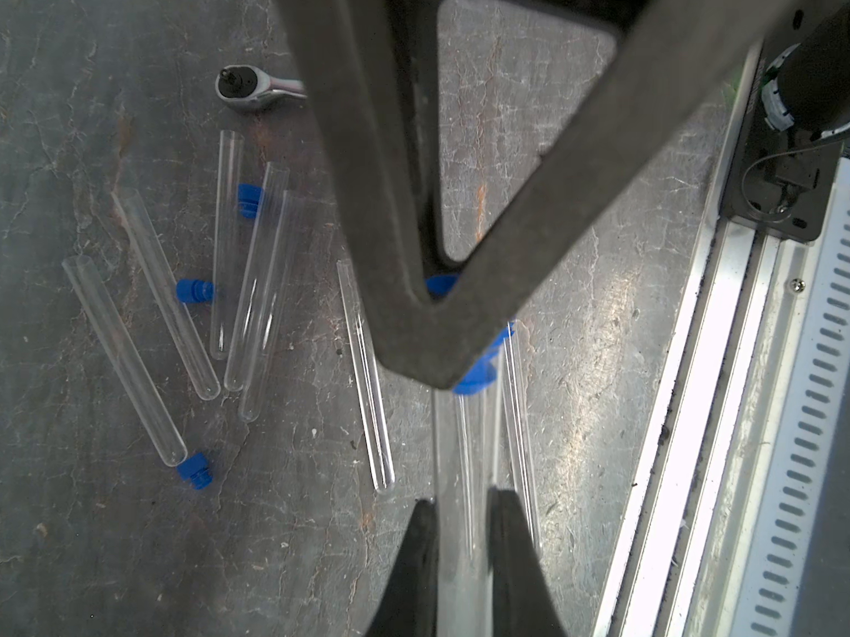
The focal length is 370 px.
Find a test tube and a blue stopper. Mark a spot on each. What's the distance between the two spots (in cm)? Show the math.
Test tube: at (103, 314), depth ≈ 25.5 cm
Blue stopper: at (195, 471), depth ≈ 24.0 cm
Gap across the image ≈ 12.1 cm
Depth gap = 25.5 − 24.0 = 1.5 cm
Straight-line distance = √(gap across the image² + depth gap²) = √(12.1² + 1.5²) = 12.2 cm
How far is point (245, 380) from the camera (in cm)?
25.2
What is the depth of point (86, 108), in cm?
27.3
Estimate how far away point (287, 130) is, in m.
0.274
